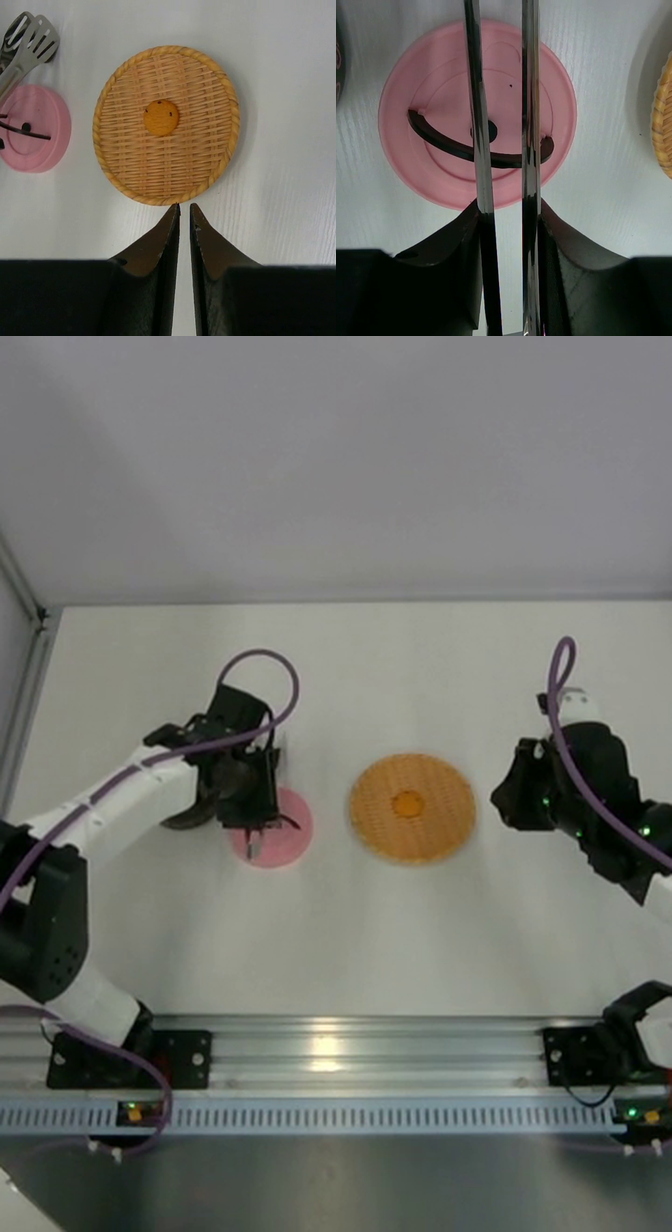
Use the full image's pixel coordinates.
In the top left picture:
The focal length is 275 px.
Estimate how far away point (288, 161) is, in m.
0.278
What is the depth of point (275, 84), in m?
0.284
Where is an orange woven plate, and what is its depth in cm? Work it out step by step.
Location: (197, 91)
Edges: (166, 45), (166, 205)
Span in pixels = 205 - 45 = 160 px
Physical span ≈ 17.6 cm
Distance = focal length · physical span / span in pixels = 275 · 17.6 / 160 = 30.2 cm
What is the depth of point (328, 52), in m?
0.268
